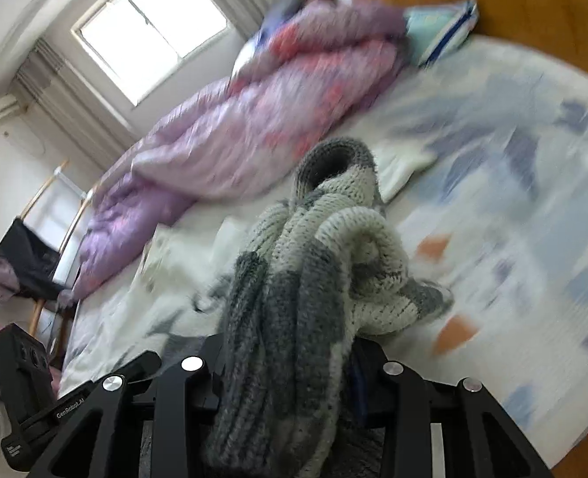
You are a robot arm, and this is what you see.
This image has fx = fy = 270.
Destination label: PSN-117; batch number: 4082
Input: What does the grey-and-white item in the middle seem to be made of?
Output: It seems to be made of soft knitted yarn.
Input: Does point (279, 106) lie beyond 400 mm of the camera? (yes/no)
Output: Yes
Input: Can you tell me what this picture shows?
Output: A black gripper holds up a bunched grey-and-white knit garment over a bed with patterned bedding, with a bright window behind.
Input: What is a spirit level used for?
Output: A spirit level is used to check whether a surface is perfectly horizontal or vertical.
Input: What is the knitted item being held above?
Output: A bed
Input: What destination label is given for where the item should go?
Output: The destination label is PSN-117.
